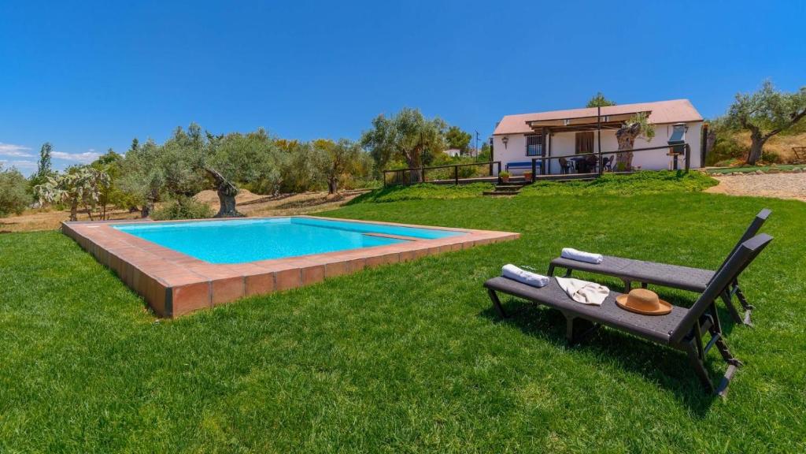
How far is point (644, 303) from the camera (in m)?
2.428
